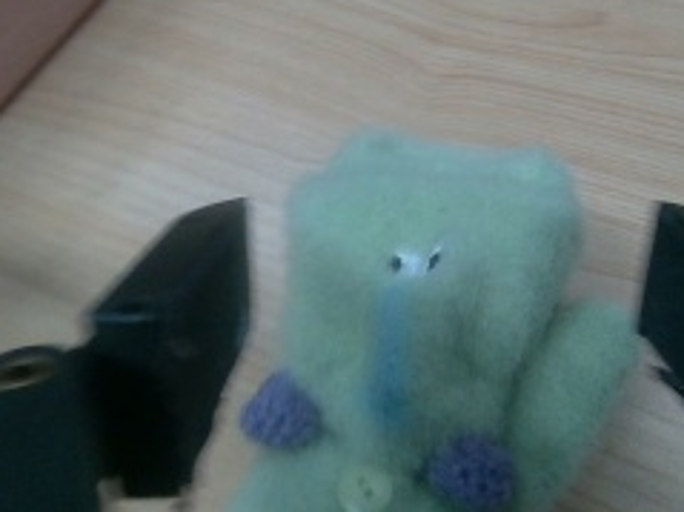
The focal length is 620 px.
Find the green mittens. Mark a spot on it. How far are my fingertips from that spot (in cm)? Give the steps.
Where the fingertips would meet: pixel (434, 253), depth ~ 11.2 cm
Green mittens: pixel (430, 304), depth ~ 12.6 cm
Forward = object depth - fingertip depth = 12.6 - 11.2 = 1.4 cm
Right of the fingertips ~ 0.0 cm
Down from the fingertips ~ 1.1 cm
Straight-line distance = sqrt(forward**2 + right**2 + down**2) = sqrt(1.4**2 + 0.0**2 + 1.1**2) = 1.8 cm
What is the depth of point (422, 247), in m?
0.133
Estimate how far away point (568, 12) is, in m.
0.233
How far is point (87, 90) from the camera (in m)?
0.241
